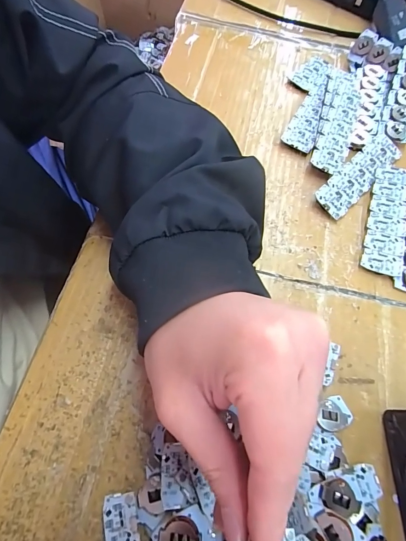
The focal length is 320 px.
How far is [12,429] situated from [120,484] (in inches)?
2.85

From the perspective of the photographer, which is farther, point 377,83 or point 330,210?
point 377,83

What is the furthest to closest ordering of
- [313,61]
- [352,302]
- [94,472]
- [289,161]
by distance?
1. [313,61]
2. [289,161]
3. [352,302]
4. [94,472]

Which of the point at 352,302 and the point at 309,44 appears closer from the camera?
the point at 352,302

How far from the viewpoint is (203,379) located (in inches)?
5.30

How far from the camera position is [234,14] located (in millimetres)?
362

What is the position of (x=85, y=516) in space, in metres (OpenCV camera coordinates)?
(-0.064, 0.133, 0.184)

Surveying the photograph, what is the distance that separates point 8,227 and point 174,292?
0.19m

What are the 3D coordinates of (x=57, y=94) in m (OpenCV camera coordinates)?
(-0.099, -0.120, 0.209)

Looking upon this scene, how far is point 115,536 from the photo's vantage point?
0.18 m

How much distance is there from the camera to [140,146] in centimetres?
18.9

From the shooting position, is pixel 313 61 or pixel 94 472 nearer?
pixel 94 472

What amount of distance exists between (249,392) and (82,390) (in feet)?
0.44

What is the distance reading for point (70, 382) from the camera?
0.681ft

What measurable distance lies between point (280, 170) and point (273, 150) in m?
0.03

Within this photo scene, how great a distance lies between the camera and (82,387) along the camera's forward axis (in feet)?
0.68

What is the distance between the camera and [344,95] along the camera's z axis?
0.983ft

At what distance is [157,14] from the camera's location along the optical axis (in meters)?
0.68

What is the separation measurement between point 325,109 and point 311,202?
4.13 inches

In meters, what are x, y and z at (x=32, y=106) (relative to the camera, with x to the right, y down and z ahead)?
(-0.114, -0.110, 0.206)

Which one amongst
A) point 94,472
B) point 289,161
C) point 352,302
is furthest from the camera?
point 289,161

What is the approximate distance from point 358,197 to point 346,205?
15mm

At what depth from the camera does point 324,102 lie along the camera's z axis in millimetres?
304
